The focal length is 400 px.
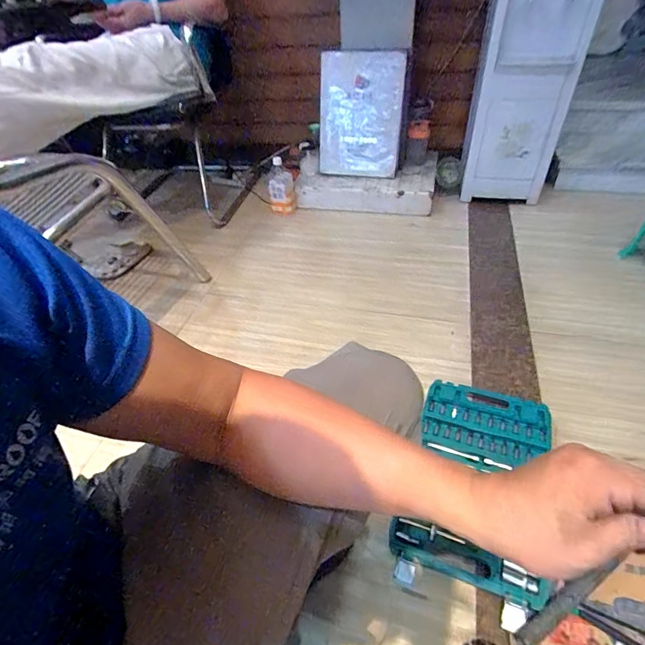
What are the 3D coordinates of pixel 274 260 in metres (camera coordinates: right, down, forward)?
(-0.169, -0.215, 1.382)

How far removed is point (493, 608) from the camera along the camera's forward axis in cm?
62.9

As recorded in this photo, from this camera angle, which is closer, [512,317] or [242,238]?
[512,317]

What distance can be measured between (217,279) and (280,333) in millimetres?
339

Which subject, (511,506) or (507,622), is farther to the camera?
(507,622)

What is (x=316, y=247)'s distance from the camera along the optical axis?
4.650 feet

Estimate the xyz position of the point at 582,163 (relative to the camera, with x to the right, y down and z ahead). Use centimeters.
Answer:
(110.2, -67.6, 168.0)

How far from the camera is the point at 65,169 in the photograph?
865 mm

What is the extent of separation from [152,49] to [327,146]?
2.164 ft

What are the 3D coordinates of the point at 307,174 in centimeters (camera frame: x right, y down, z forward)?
(-6.0, -60.0, 160.5)

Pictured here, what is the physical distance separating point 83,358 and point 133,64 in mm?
1183

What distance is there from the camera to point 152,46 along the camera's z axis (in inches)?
43.99

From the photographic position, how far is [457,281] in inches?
49.04

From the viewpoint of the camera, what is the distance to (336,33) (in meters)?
1.377

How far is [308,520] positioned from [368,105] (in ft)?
4.675

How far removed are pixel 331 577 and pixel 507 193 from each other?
148.9 cm

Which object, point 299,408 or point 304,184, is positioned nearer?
point 299,408

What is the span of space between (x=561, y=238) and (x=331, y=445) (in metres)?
1.479

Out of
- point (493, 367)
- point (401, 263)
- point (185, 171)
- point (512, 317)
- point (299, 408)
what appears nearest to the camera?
point (299, 408)

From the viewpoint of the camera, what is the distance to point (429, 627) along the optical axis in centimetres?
62.0

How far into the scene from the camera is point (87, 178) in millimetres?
883

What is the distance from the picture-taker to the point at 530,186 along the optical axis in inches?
59.76

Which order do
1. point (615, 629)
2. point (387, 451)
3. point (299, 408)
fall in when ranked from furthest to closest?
point (615, 629) → point (299, 408) → point (387, 451)
